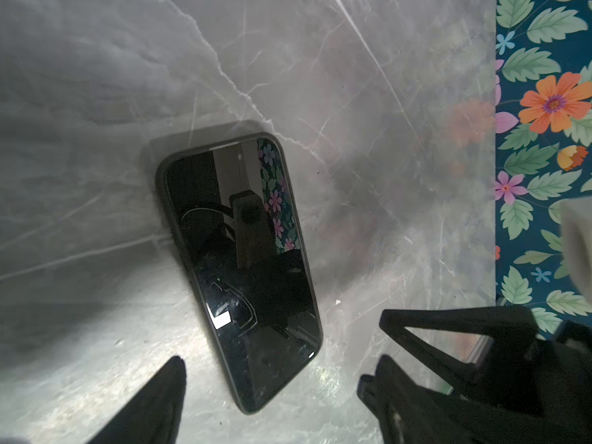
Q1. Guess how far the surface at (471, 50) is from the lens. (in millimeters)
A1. 382

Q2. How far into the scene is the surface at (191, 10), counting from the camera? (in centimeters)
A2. 12.8

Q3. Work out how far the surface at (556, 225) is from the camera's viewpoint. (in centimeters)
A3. 49.8

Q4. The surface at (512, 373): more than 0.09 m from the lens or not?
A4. yep

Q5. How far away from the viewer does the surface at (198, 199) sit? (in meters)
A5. 0.126

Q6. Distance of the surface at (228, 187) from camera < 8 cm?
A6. nope

